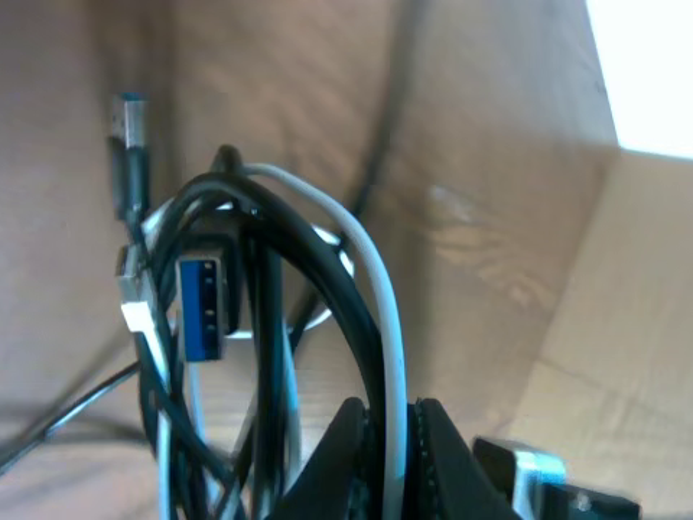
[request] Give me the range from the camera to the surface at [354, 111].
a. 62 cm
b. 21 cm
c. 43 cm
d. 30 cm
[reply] d
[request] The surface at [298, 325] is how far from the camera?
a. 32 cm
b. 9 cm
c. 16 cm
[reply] a
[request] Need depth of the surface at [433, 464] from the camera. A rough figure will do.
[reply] 7 cm
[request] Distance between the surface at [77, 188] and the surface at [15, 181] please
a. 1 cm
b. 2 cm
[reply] b
